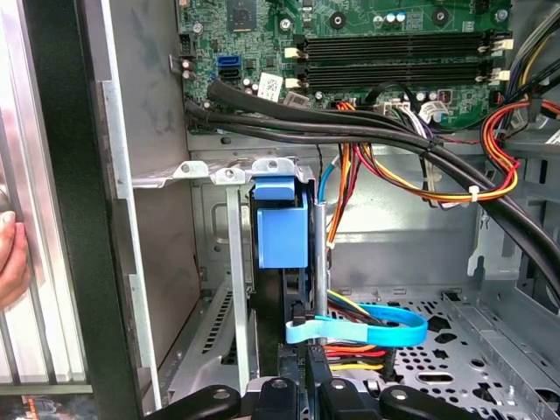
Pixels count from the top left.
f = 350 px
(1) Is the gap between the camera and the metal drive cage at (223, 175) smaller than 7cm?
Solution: No.
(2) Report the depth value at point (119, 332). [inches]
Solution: 5.6in.
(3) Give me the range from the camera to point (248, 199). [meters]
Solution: 0.150m.
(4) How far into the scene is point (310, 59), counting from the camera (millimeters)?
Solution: 256mm.
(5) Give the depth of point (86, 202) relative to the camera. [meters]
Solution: 0.131m.
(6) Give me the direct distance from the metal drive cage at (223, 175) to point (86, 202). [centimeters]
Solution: 5.3cm.
